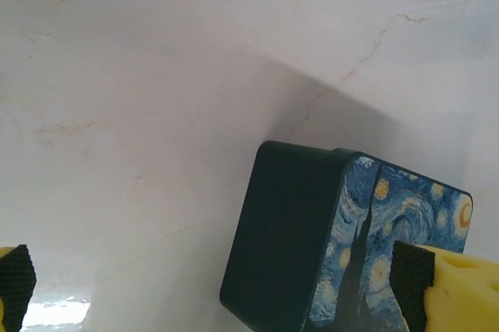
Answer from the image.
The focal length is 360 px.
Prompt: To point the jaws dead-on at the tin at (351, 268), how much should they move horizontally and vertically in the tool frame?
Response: right: 8.3cm; down: 9.4cm

